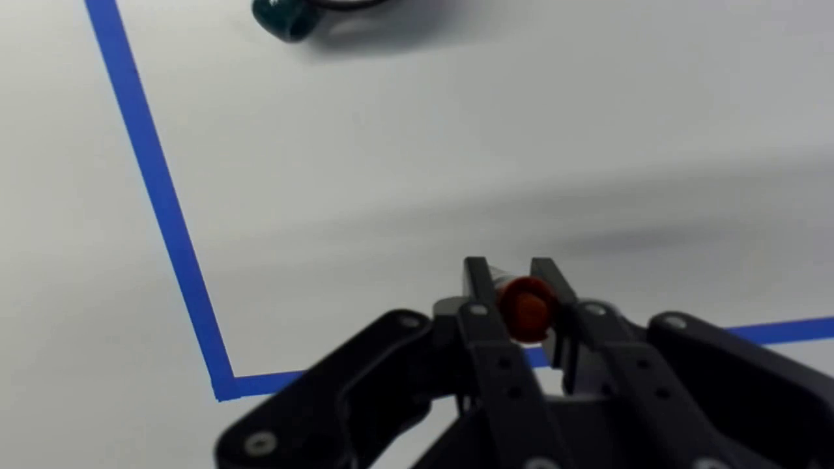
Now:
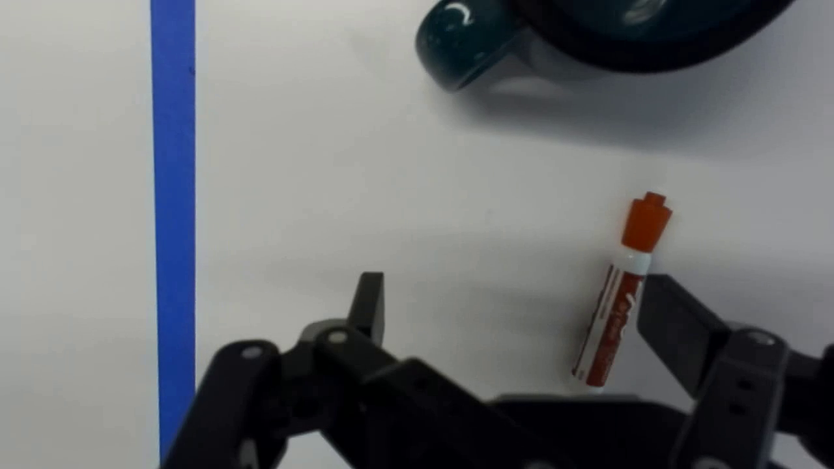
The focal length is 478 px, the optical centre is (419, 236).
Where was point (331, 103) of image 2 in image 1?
[231, 69]
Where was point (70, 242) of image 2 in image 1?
[92, 208]
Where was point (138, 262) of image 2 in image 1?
[141, 210]
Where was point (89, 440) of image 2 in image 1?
[146, 340]
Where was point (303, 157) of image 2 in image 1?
[224, 110]
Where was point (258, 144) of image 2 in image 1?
[193, 109]
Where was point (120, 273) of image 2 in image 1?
[131, 220]
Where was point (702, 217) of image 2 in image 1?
[488, 84]
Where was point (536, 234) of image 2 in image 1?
[388, 122]
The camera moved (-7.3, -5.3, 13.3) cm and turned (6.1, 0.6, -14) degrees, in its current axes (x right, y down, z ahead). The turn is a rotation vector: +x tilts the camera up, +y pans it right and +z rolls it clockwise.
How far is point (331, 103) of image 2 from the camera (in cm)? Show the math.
Match in image 1: (231, 69)
Lens distortion: small
Without the rotation = (231, 69) rotated by (-6.1, -0.6, 14) degrees = (271, 84)
Shift in x = 271 - 331 = -60 px
Pixels from centre = 271 - 419 = -148 px
Depth = (focal length * move right - pixels from centre * move ahead) / shift = (478 * (-7.3) - (-148) * 13.3) / (-60) = (-3489.4 - (-1968.4)) / (-60) = -1521 / (-60) = 25.4 cm
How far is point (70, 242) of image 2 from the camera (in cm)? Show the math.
Match in image 1: (92, 208)
Lens distortion: small
Without the rotation = (92, 208) rotated by (-6.1, -0.6, 14) degrees = (98, 180)
Shift in y = 180 - 242 = -62 px
Pixels from centre = 180 - 236 = -56 px
Depth = (focal length * move down - pixels from centre * move ahead) / shift = (478 * (-5.3) - (-56) * 13.3) / (-62) = (-2533.4 - (-744.8)) / (-62) = -1788.6 / (-62) = 28.8 cm
